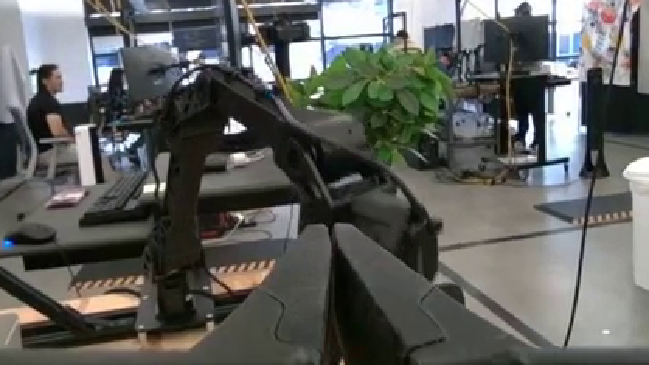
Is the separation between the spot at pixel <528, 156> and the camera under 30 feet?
Yes.
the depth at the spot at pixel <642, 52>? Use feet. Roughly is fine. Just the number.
15
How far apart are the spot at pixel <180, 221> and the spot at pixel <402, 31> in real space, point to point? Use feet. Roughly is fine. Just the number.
16
